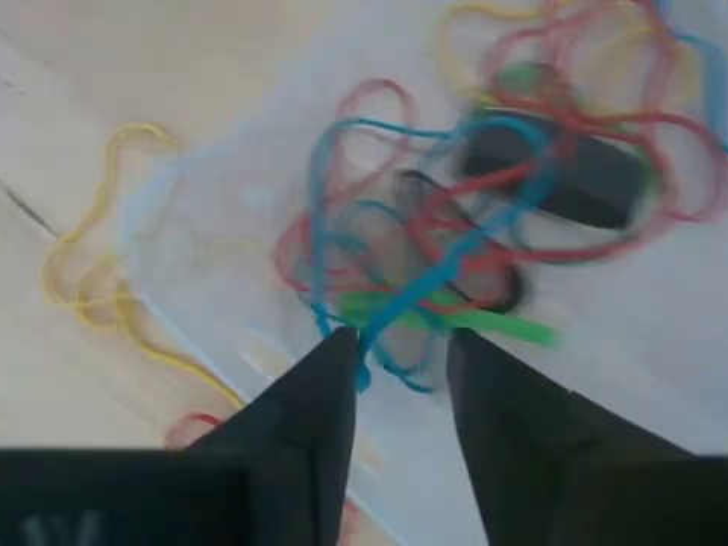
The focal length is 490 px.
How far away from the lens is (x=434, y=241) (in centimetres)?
18.2

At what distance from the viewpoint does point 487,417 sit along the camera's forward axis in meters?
0.08

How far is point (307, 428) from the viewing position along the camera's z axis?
62 mm

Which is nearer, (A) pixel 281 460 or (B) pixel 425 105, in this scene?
(A) pixel 281 460

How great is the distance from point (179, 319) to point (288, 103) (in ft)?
0.31

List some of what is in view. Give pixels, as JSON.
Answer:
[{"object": "blue rubber band", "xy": [331, 228]}]

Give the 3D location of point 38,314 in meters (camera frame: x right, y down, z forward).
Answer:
(-0.137, 0.017, 0.204)

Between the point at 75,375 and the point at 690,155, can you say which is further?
the point at 75,375

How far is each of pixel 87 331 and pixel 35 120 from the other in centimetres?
8.8

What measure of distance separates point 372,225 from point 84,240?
11.8cm

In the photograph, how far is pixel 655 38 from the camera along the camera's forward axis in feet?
0.56

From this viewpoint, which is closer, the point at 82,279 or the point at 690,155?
the point at 690,155

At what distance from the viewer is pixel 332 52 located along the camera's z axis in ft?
0.60

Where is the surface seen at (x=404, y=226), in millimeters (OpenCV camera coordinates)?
(15, -17, 185)

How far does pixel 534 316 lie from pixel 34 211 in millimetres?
204

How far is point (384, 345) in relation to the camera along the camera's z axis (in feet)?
0.63

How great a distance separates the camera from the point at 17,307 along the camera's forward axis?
8.03 inches

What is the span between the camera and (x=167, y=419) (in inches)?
8.04
